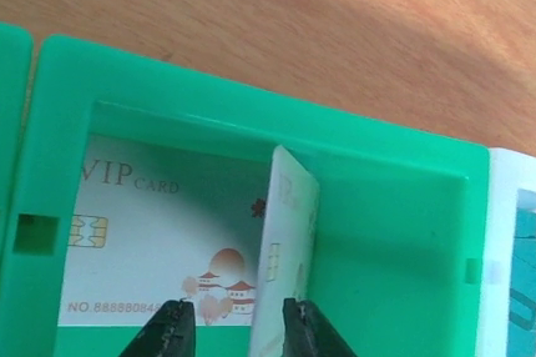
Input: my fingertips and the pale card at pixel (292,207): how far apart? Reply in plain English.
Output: 44 mm, roughly.
